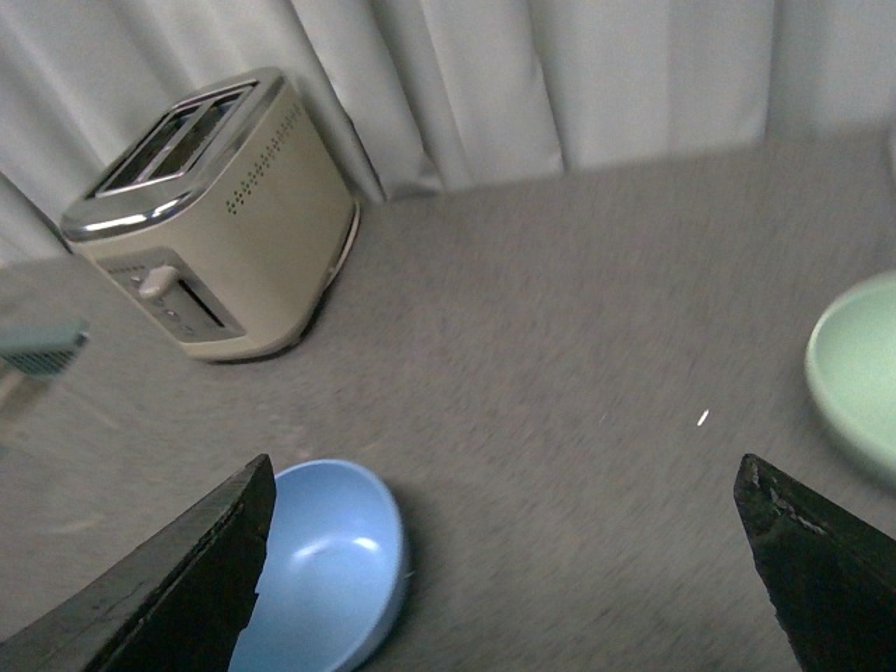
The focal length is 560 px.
Suppose the robot wants the green bowl at (850, 353) dead centre in its view. Should it rotate the camera right or left? -> Right.
Nudging the toaster sideways with fingers on its left side in the camera's view: away from the gripper or toward the gripper? -> Toward the gripper.
